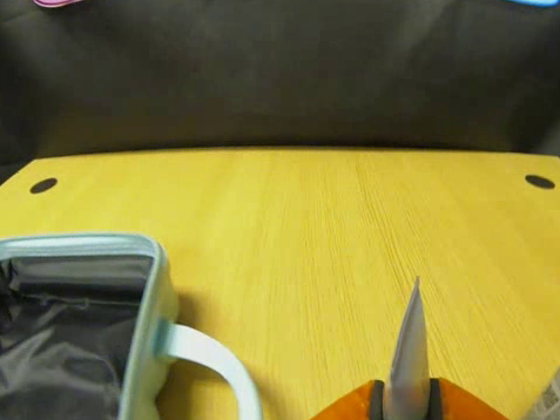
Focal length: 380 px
<question>What's the range from the camera to the surface at x=372, y=243? Roughly is fine. Write numbers in words.</question>
<answer>Thirty-nine centimetres</answer>
<question>Q: distance between the surface at x=211, y=115 and the surface at x=196, y=323? Roughly is fine. Write numbers in words.</question>
<answer>Forty-two centimetres</answer>
<question>How far off is the surface at x=296, y=316 from whoever took this picture? Roughly is fine. Write numbers in words.</question>
<answer>Thirty centimetres</answer>
<question>Of the two, the surface at x=287, y=297 and the surface at x=211, y=115, which is closest to the camera?</question>
<answer>The surface at x=287, y=297</answer>
<question>Depth reading at the surface at x=196, y=323? Roughly is fine. Write numbers in words.</question>
<answer>Thirty centimetres</answer>
<question>Depth to the surface at x=537, y=317, please. Roughly is fine. Write numbers in words.</question>
<answer>Twenty-seven centimetres</answer>
<question>Report the point-to-point distance between the surface at x=108, y=329 and the surface at x=296, y=316. Roughly is fine. Write numbers in words.</question>
<answer>Sixteen centimetres</answer>
<question>The surface at x=372, y=243 to the surface at x=287, y=297, how far? Roughly is fine. Write numbers in words.</question>
<answer>Twelve centimetres</answer>
